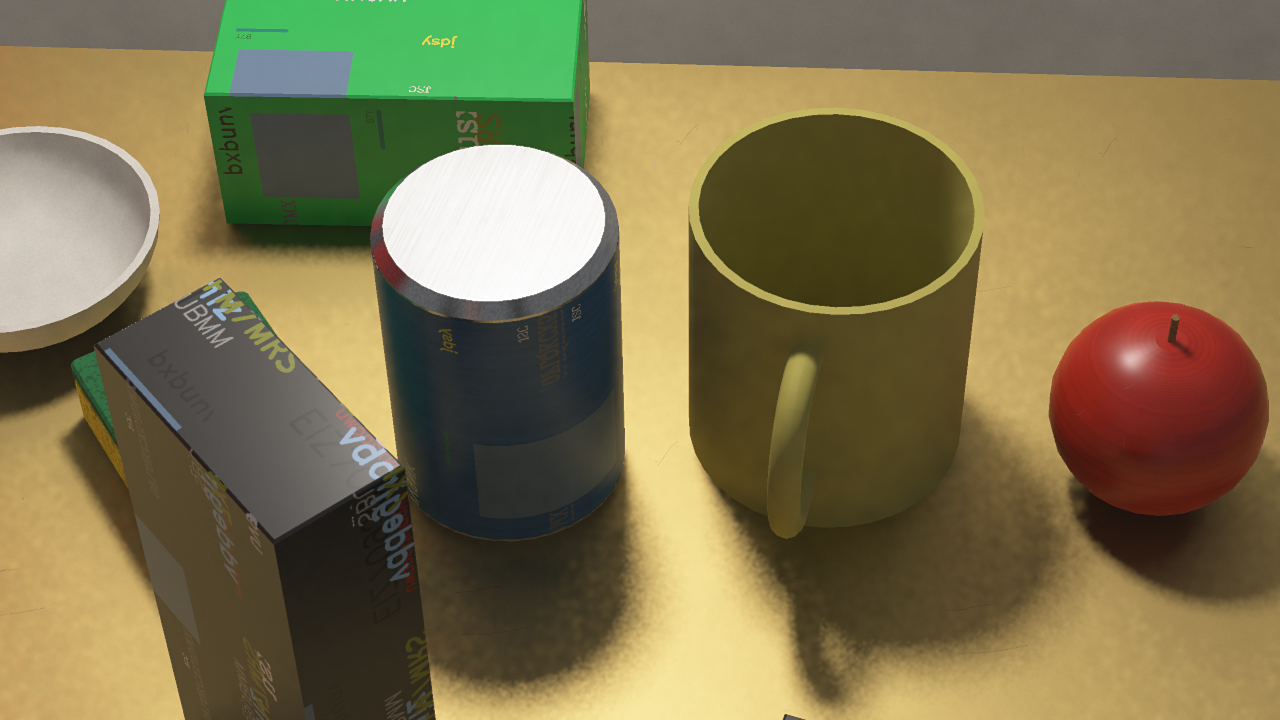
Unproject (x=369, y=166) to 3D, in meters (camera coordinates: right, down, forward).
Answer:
(-0.094, -0.067, 0.922)

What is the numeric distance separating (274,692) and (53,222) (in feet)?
0.982

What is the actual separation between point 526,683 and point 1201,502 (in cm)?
21.7

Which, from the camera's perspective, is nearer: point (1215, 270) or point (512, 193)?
point (512, 193)

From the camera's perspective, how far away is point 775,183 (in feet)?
2.796

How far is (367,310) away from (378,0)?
11.0cm

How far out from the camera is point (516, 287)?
0.771 meters

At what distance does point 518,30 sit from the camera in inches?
36.23

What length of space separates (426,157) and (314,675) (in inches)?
11.18

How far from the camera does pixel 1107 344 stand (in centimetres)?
82.2

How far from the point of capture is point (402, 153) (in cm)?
91.7

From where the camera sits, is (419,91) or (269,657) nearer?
(269,657)

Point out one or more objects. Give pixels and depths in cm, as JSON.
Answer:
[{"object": "mug", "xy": [825, 366], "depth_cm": 79.4}]

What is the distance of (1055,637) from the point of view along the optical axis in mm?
819

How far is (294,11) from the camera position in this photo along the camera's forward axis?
929mm

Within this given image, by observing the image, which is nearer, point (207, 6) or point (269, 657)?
point (269, 657)

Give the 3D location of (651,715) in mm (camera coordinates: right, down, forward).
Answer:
(3, 107, 802)

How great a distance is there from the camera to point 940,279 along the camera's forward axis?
0.786 metres
